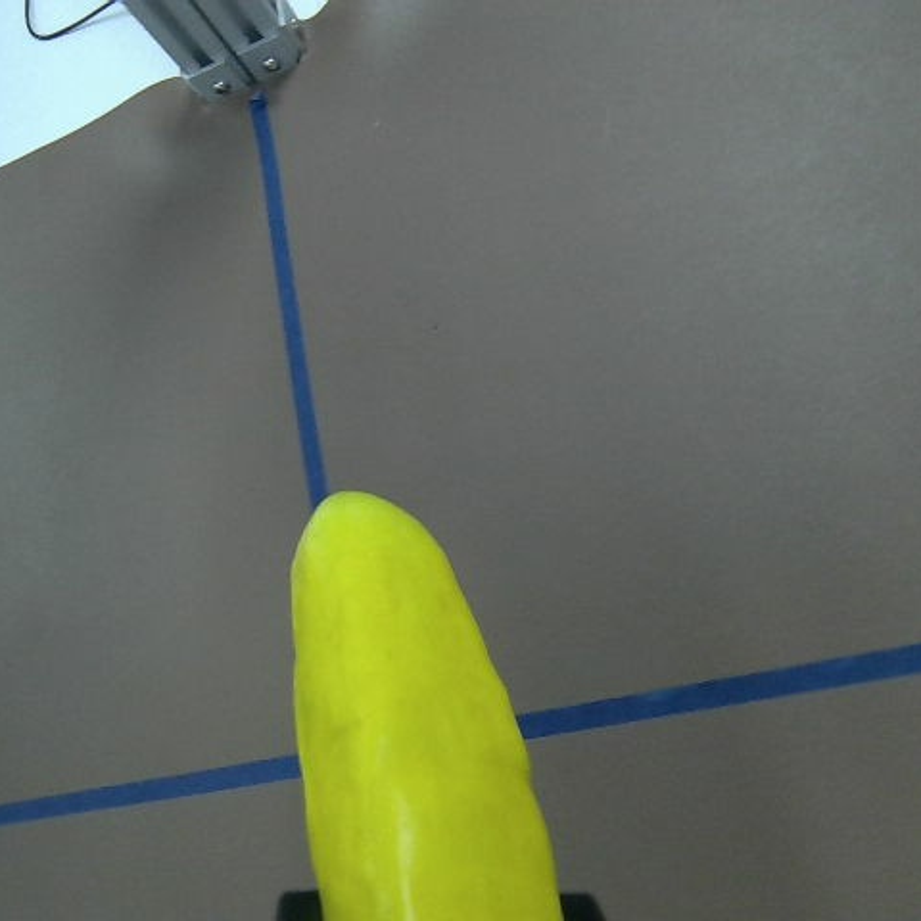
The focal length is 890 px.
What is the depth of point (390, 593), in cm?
17.2
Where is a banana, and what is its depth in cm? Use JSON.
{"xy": [426, 829], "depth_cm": 14.0}
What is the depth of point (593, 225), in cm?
40.4
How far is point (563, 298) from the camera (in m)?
0.401
